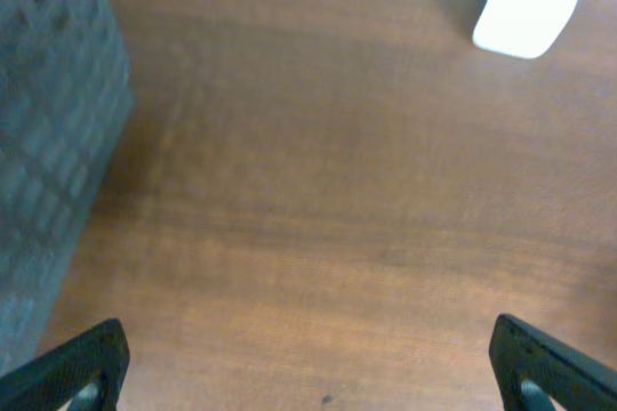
Would moving the gripper 10 centimeters in its pointing direction leave it still before the grey basket near 40,102? Return a boolean.
true
is the grey basket near 40,102 on the gripper's right side
Return a boolean.
false
Looking at this wrist-camera photo, should the end effector go up or down to be pointed right at the grey basket near 40,102?
up
